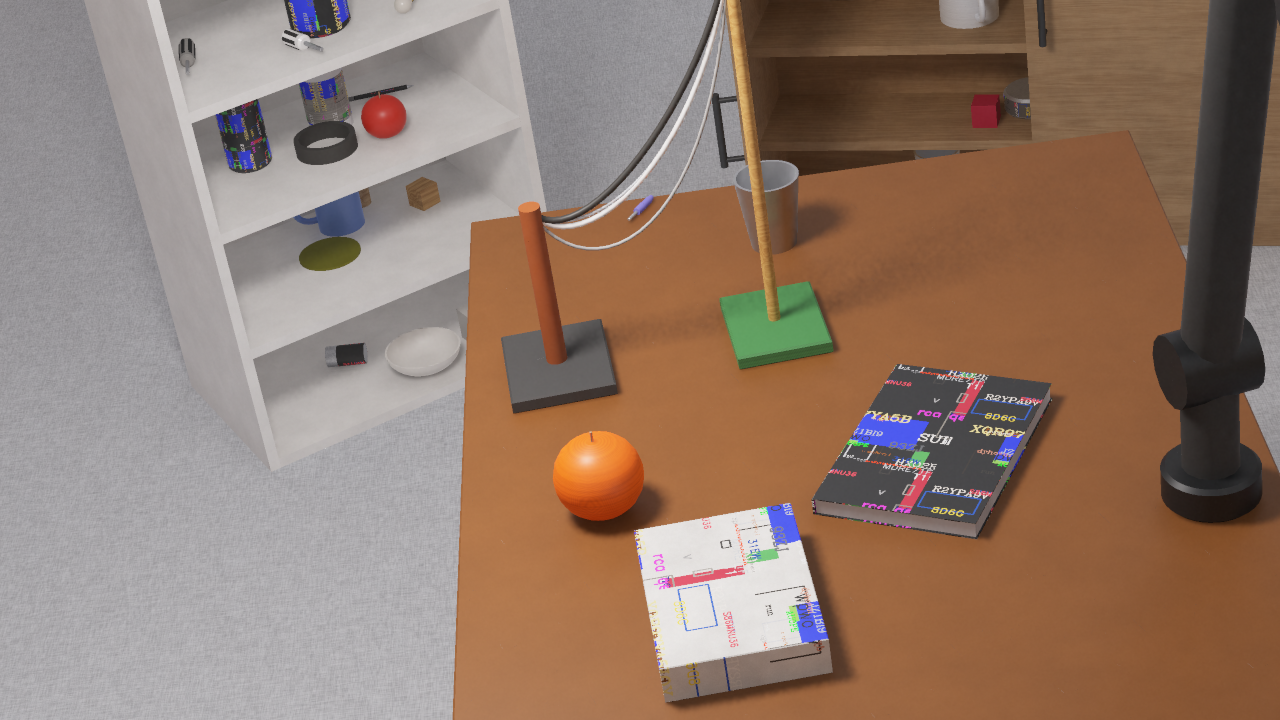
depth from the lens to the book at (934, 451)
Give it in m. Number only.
2.29
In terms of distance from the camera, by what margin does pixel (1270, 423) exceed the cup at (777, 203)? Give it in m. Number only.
0.94
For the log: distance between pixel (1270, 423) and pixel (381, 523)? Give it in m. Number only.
1.26
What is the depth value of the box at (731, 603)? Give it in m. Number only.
2.11
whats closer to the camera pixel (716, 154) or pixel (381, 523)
pixel (381, 523)
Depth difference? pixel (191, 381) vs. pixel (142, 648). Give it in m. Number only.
0.55
